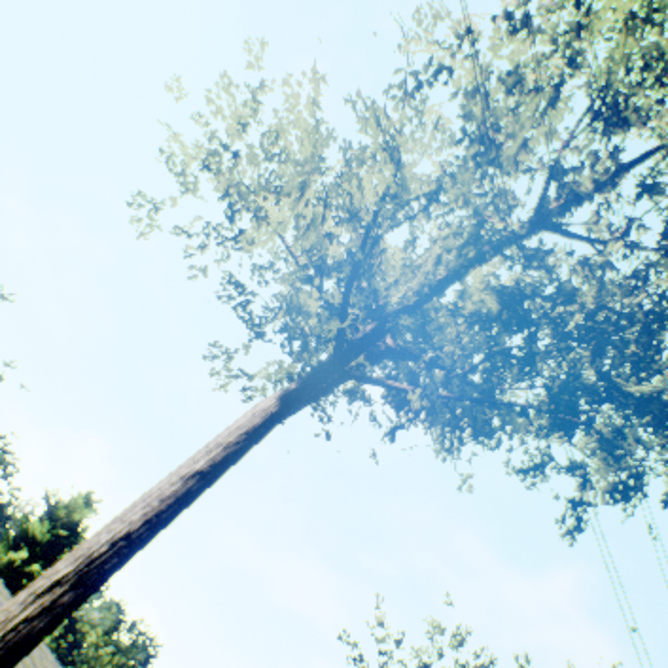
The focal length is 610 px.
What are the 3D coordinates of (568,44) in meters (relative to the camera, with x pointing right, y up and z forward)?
(3.21, 3.95, 8.23)

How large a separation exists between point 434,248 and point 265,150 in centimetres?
1226

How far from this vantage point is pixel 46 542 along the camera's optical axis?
63.0 m

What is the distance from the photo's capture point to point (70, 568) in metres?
7.43

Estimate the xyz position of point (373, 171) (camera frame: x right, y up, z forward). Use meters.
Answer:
(0.72, 2.86, 10.65)

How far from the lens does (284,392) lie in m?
10.4

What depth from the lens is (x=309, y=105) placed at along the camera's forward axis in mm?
9345

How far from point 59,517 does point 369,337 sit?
63.5 m

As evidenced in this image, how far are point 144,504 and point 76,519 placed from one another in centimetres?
6446

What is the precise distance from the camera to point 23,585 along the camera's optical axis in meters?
60.5

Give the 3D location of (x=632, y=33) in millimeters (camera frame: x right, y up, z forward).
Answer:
(4791, 4807, 9609)

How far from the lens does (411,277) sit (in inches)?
398

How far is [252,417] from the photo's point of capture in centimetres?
984

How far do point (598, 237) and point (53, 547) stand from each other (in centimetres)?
6623

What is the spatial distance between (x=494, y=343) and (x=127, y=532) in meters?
11.1

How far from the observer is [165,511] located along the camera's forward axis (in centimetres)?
834

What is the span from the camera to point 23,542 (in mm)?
61774
